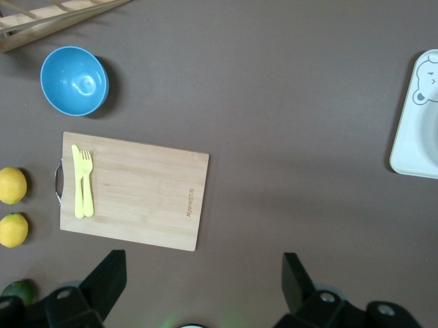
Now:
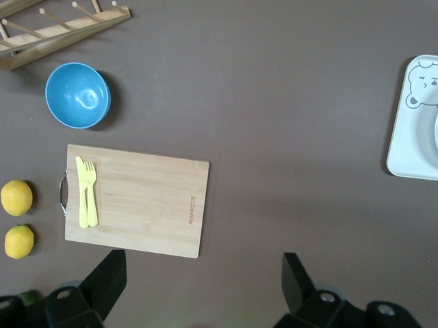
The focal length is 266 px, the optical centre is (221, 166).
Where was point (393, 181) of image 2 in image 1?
[395, 178]
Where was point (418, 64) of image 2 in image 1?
[427, 59]
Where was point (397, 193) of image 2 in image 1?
[398, 190]
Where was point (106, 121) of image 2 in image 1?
[103, 109]
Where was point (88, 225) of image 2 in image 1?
[84, 215]
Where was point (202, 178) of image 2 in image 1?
[202, 170]
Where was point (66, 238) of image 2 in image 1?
[61, 228]
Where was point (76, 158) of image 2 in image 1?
[73, 146]
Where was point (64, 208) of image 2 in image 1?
[59, 197]
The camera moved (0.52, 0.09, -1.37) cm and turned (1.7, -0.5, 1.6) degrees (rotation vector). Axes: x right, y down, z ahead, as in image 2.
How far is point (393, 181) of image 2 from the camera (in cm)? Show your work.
Same point in image 1: (395, 178)
Lens distortion: small
Without the rotation = (395, 178) rotated by (-1.7, 0.5, -1.6) degrees = (399, 181)
Shift in x = 399 − 393 = 6 px, too small to triangulate
Estimated depth ≈ 61.4 cm
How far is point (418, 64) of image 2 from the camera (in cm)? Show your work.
Same point in image 1: (427, 59)
Lens distortion: small
Without the rotation = (427, 59) rotated by (-1.7, 0.5, -1.6) degrees = (425, 62)
Shift in x = 425 − 418 = 7 px, too small to triangulate
Estimated depth ≈ 56.7 cm
